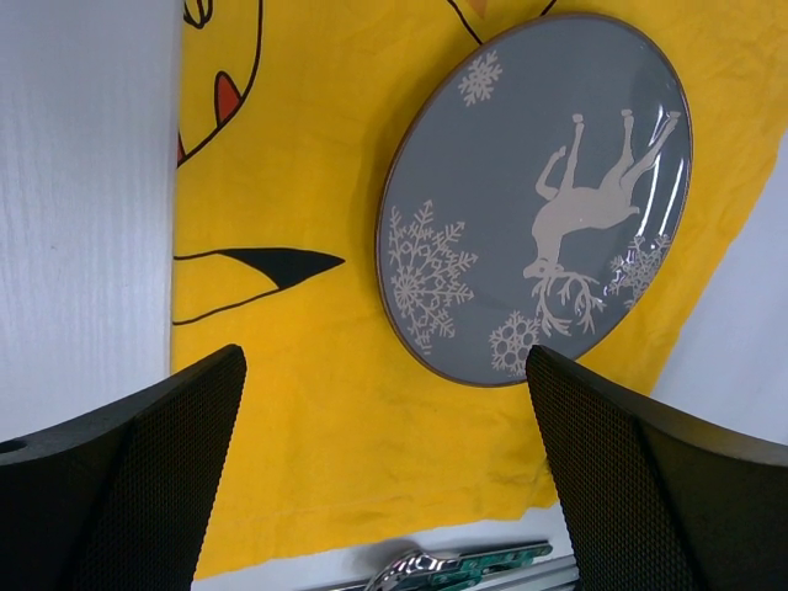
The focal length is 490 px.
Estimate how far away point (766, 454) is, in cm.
6.6
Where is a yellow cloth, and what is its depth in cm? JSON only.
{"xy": [357, 448], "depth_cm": 31.1}
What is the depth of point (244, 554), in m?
0.311
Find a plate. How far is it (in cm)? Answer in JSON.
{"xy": [532, 206], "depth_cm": 28.0}
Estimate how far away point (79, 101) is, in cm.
18.2
